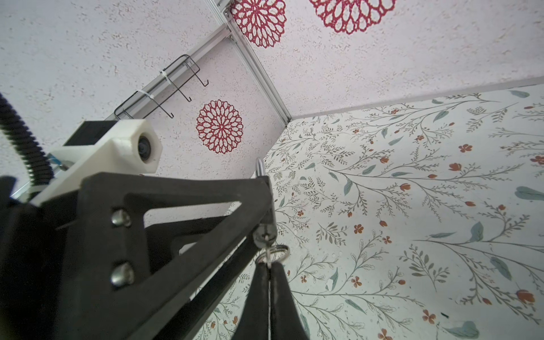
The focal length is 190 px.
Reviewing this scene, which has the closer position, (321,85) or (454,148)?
(454,148)

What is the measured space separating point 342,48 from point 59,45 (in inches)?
25.72

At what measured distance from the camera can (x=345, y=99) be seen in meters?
0.598

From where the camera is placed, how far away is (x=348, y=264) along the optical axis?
30.2 cm

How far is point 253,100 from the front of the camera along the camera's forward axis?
726mm

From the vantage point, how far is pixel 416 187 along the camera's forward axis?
31.8 cm

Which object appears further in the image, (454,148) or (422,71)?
(422,71)

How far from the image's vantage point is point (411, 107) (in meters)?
0.434

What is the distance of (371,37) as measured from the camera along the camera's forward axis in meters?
0.446

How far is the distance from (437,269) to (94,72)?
2.412 feet

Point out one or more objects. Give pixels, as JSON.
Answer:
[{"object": "small silver key", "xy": [267, 255]}]

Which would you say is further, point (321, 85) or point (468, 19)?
point (321, 85)

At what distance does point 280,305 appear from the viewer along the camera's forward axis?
66 millimetres

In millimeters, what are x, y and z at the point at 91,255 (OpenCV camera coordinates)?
(-58, 27, 62)

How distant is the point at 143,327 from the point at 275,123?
2.540 feet

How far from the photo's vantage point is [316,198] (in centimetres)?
42.6

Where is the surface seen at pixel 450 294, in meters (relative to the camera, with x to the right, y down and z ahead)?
(0.209, 0.140, 0.220)

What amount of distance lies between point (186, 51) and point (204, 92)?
0.117 metres
